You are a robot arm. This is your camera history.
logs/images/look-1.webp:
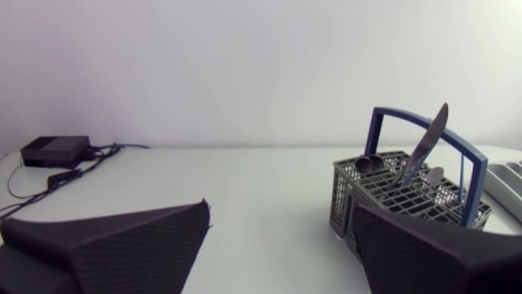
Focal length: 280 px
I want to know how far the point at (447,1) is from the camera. 604 mm
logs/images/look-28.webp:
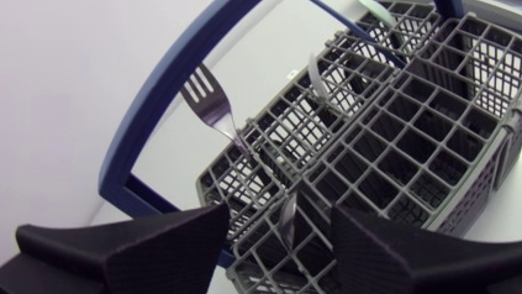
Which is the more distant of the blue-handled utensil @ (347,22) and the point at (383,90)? the blue-handled utensil @ (347,22)
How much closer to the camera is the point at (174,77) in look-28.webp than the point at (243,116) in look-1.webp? 666 mm
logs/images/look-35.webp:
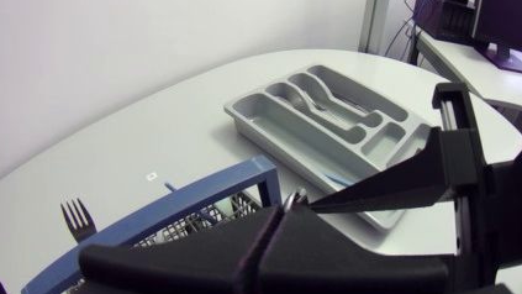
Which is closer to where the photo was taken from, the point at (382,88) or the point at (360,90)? the point at (360,90)
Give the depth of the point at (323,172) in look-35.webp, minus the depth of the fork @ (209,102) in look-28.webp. 274 mm
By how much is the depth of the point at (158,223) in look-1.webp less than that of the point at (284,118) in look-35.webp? 453 mm
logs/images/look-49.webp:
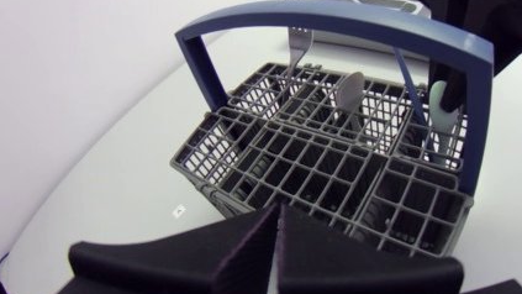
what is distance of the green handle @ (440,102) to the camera 150 mm
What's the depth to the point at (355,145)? 173 mm
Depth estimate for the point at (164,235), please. 340 mm
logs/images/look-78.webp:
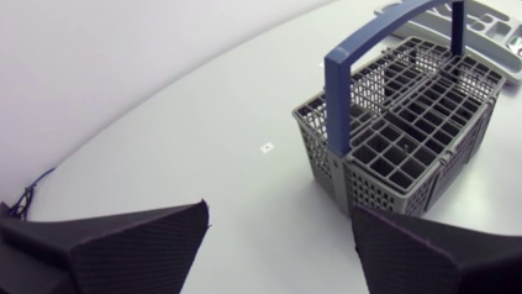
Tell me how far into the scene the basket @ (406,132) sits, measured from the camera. 237 mm
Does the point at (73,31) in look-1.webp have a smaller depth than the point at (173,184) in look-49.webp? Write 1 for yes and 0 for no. 0
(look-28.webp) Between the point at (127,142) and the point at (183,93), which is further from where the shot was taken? the point at (183,93)
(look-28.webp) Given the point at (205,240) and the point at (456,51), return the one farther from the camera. the point at (456,51)
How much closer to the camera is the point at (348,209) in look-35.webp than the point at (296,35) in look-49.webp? 98 mm
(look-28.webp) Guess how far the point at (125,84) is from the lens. 563 mm
